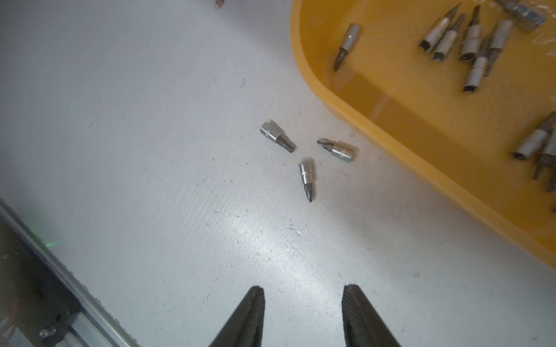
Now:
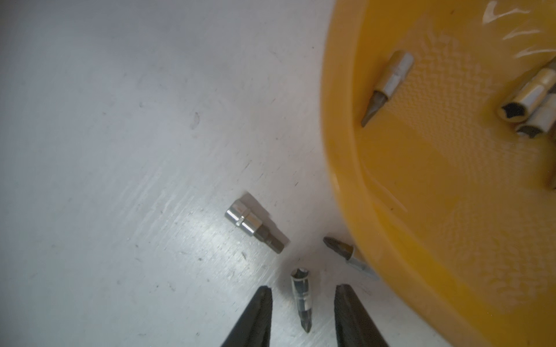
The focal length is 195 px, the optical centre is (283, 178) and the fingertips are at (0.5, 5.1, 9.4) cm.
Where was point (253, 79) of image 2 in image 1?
[272, 56]
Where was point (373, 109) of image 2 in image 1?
[339, 59]
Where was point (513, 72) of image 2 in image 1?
[427, 24]
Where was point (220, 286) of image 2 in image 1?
[258, 179]
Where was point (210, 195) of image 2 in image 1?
[252, 124]
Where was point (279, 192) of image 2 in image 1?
[290, 118]
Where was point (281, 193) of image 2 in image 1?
[291, 118]
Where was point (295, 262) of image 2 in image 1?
[301, 160]
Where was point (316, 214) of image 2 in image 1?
[312, 128]
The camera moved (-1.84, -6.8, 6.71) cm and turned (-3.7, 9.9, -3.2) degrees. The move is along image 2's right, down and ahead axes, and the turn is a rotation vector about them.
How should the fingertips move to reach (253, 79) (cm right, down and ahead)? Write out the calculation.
Match in image 1: (272, 56)
Lens distortion: small, but non-square pixels can throw off triangulation
Depth by eye ≈ 9.6 cm
Right of the camera ≈ -1.5 cm
Down from the camera ≈ -4.6 cm
From the fingertips = (right, down, depth) - fingertips = (-1.5, -4.6, 9.6) - (0.5, 5.1, 9.4) = (-2.0, -9.7, 0.2) cm
Between the fingers? no
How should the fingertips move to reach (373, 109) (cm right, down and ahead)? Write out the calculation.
Match in image 1: (339, 59)
Lens distortion: small
With the camera's turn undone = (339, 59) rotated by (3.7, -9.9, 3.2) degrees = (312, 48)
Parallax in x = 312 - 373 = -61 px
Pixels from centre = 312 - 283 = 29 px
Depth = (focal length · move right - pixels from centre · move ahead) / parallax = (195 · (-1.84) - 29 · 6.71) / (-61) = (-358.8 - 194.59) / (-61) = -553.39 / (-61) = 9.1 cm
Right of the camera ≈ 4.2 cm
Down from the camera ≈ -3.0 cm
From the fingertips = (right, down, depth) - fingertips = (4.2, -3.0, 9.1) - (0.5, 5.1, 9.4) = (3.7, -8.1, -0.3) cm
Between the fingers? no
